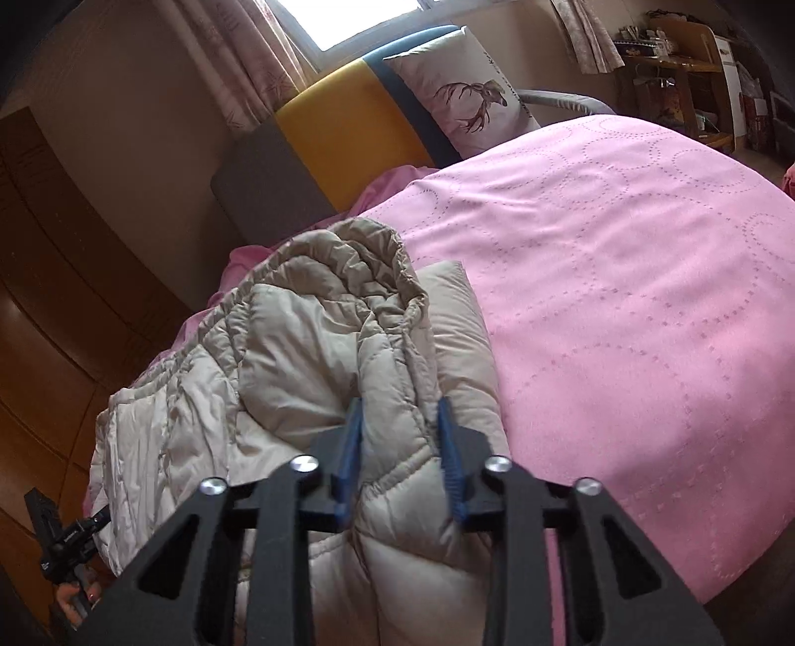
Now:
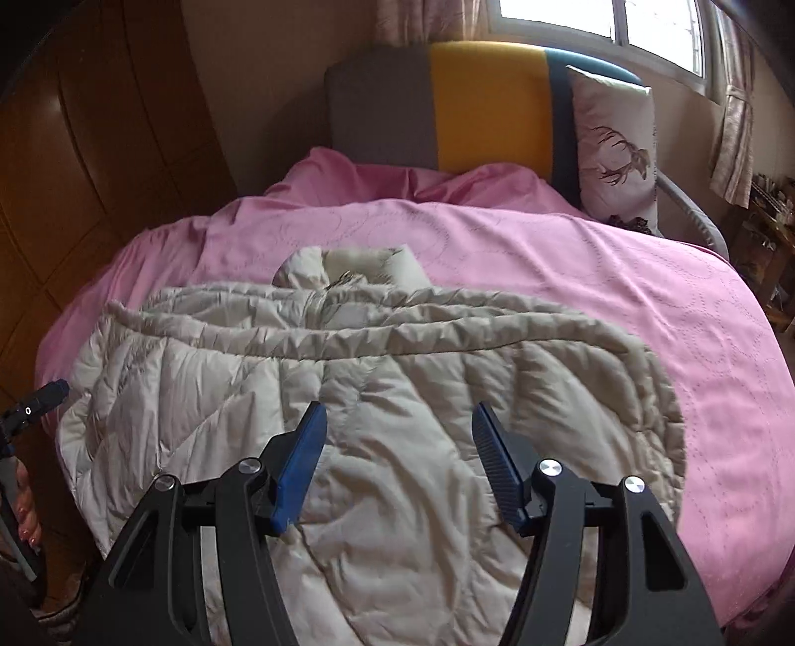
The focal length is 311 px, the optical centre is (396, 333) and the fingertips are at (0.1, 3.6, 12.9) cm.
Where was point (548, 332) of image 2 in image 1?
[265, 271]
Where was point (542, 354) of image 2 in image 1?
[260, 286]
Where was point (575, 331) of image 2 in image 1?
[279, 258]
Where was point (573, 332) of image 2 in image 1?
[279, 259]
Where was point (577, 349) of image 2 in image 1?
[280, 269]
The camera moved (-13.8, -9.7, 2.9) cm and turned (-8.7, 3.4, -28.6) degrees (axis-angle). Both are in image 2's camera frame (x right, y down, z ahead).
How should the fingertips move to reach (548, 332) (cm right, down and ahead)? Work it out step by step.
Match in image 1: (265, 271)
Lens distortion: too large to triangulate
Depth ≈ 14.8 cm
Right of the camera ≈ 7.9 cm
Down from the camera ≈ 0.0 cm
From the fingertips = (right, down, depth) - fingertips = (7.9, 0.0, 14.8) - (0.1, 3.6, 12.9) = (7.8, -3.6, 1.9) cm
Between the fingers? no
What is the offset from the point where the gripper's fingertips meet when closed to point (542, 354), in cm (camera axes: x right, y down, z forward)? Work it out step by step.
Match in image 1: (260, 286)
Lens distortion: too large to triangulate
Depth ≈ 14.3 cm
Right of the camera ≈ 7.3 cm
Down from the camera ≈ 1.0 cm
From the fingertips = (right, down, depth) - fingertips = (7.3, 1.0, 14.3) - (0.1, 3.6, 12.9) = (7.2, -2.6, 1.4) cm
Between the fingers? no
